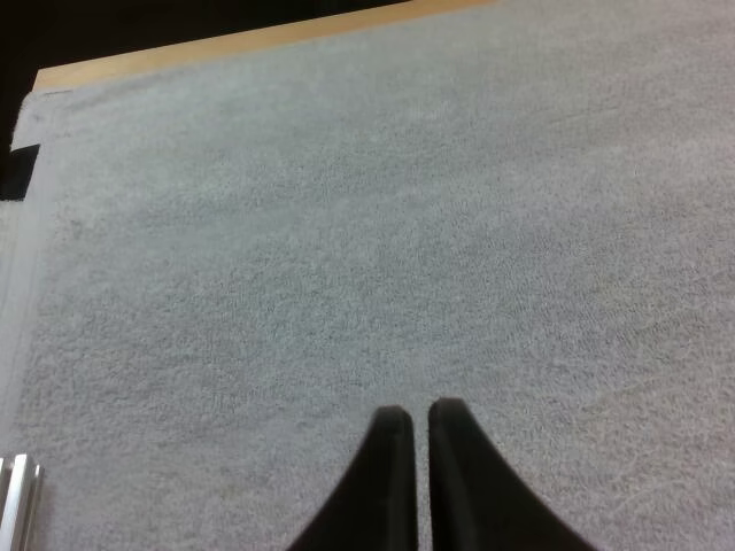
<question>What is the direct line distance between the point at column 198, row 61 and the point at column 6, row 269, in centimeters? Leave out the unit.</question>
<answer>29.6</answer>
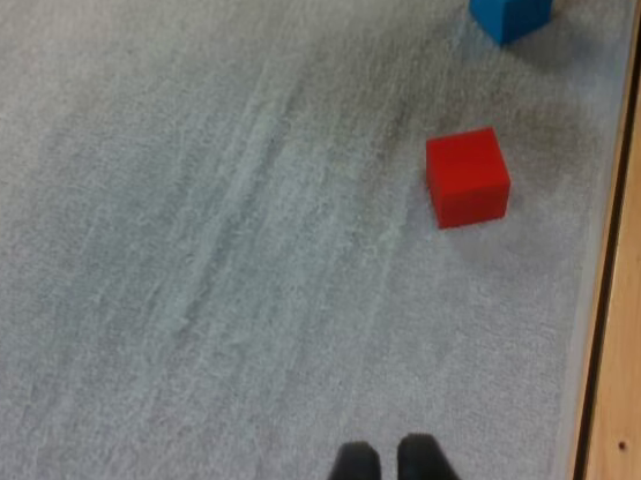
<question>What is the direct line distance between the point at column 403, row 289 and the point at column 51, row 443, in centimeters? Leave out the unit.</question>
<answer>21.0</answer>
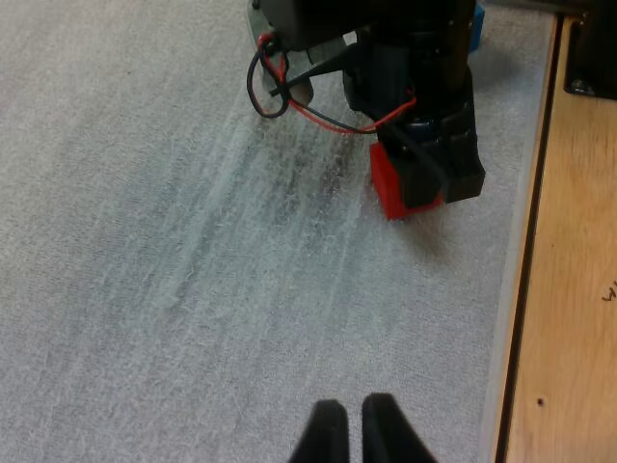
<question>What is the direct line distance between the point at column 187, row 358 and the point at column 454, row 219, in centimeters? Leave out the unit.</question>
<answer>20.5</answer>
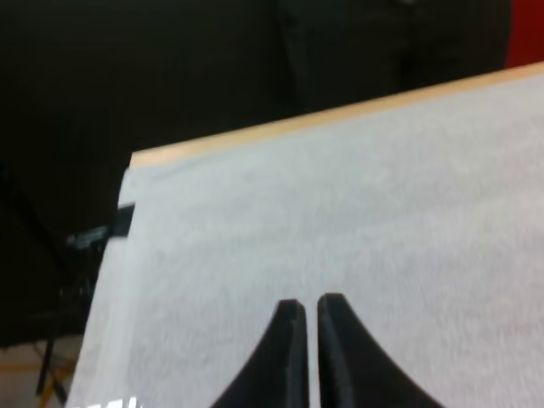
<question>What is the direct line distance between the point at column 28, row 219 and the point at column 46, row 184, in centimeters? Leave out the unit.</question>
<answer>14.1</answer>
